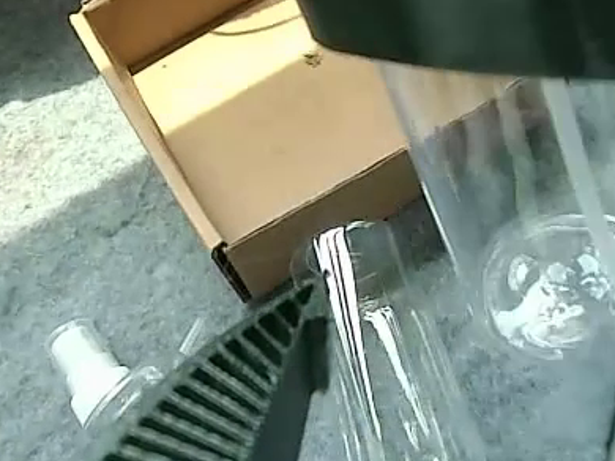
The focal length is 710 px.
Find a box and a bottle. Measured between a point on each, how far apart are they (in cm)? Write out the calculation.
Box: pixel (273, 138), depth: about 30.5 cm
Bottle: pixel (409, 434), depth: about 23.2 cm
Gap in the image plane: about 11.4 cm
Depth gap = 30.5 - 23.2 = 7.3 cm
Straight-line distance = sqrt(gap in the image plane^2 + depth gap^2) = sqrt(11.4^2 + 7.3^2) = 13.5 cm
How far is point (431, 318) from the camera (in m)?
0.252
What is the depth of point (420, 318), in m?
0.252
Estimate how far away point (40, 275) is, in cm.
28.8
